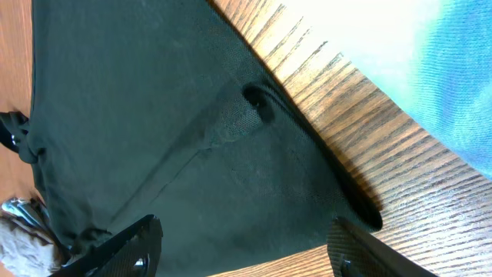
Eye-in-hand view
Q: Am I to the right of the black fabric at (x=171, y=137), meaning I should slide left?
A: yes
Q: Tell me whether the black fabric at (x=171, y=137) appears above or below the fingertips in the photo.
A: In the photo, the black fabric at (x=171, y=137) is above the fingertips.
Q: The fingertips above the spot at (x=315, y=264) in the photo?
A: Yes.
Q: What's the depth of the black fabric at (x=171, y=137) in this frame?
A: About 20.9 centimetres from the camera.
